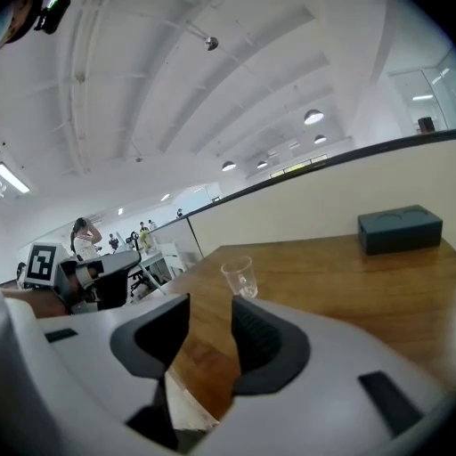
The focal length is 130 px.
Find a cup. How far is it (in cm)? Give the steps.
Pixel: (239, 277)
Edges: (226, 281), (254, 275)
Apparent size = √((254 - 226)² + (281 - 275)²) = 29 px
Actual size ≈ 7.0 cm
Distance from the camera = focal length · actual size / apparent size = 130 · 7.0 / 29 = 31.4 cm
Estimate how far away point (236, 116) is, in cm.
353.3
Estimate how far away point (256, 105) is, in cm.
311.3
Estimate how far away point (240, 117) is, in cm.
356.8
